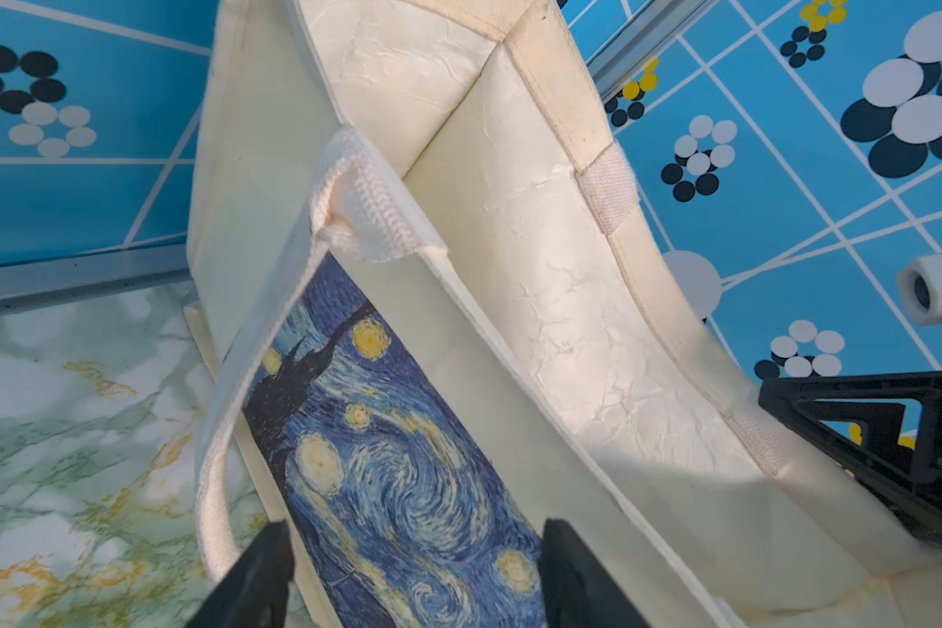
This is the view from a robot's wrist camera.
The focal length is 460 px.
(1) Gripper aimed at the canvas bag seen at (379, 31), within 5 centimetres? (yes/no)
Solution: No
(2) Is the canvas bag seen at (379, 31) still farther away than 34 centimetres along the line the tool tip is pointing? (yes/no)
Solution: No
